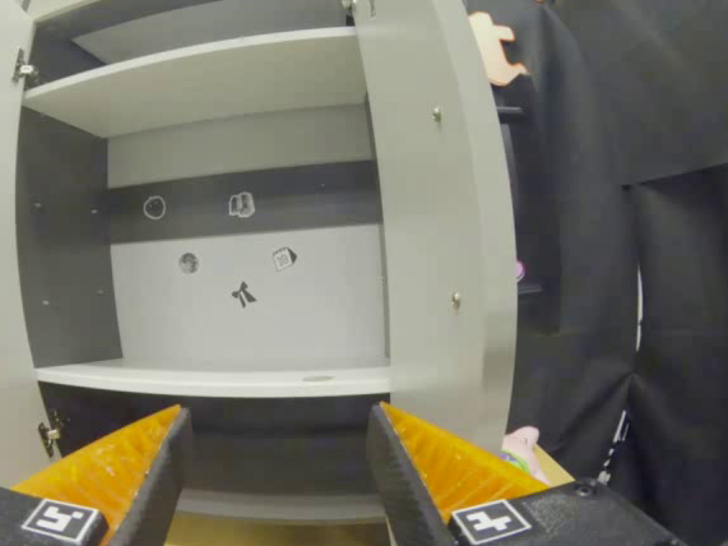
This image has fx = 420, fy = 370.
The surface at [131, 542] lies at roughly 62mm from the camera.
Between the surface at [444, 27] and the surface at [177, 26], the one that lies farther from the camera is the surface at [177, 26].
For the surface at [154, 59] versus the surface at [455, 505], the deeper object is the surface at [154, 59].
Along the camera's viewing axis, the surface at [65, 45] is 405mm out.
